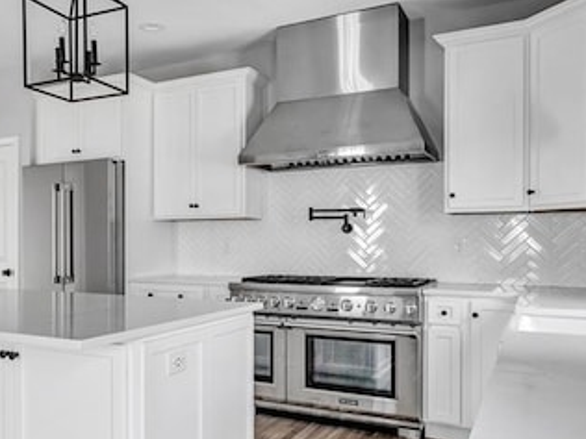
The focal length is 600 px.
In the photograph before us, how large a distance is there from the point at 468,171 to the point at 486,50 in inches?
27.6

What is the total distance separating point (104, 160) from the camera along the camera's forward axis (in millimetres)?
4506

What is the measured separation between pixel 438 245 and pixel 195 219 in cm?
184

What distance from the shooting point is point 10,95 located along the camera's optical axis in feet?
17.0

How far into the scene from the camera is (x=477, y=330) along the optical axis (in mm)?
3576

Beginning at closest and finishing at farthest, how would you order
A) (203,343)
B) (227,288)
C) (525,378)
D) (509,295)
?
1. (525,378)
2. (203,343)
3. (509,295)
4. (227,288)

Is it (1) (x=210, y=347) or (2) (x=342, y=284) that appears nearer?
(1) (x=210, y=347)

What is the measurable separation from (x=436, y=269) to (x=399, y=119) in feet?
3.51

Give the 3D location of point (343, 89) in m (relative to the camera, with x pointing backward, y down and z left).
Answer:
(-4.21, -0.85, -0.32)

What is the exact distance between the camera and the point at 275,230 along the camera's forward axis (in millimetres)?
4751

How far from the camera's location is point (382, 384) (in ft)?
12.3

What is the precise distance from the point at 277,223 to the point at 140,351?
2.88 meters

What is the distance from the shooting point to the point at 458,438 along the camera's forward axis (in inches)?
144

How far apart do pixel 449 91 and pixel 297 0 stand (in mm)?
1106

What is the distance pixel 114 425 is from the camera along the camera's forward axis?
1.89 meters

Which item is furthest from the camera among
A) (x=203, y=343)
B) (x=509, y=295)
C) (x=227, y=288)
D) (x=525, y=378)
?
(x=227, y=288)

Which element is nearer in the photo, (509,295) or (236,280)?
(509,295)

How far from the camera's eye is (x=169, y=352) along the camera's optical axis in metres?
2.09

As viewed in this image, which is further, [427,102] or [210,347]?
[427,102]

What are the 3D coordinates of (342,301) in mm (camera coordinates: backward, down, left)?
(-3832, 521, -298)

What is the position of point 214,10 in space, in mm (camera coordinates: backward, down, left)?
(-4090, -1370, 536)

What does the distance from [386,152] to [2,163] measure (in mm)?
3346

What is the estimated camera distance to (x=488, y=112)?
3797 millimetres
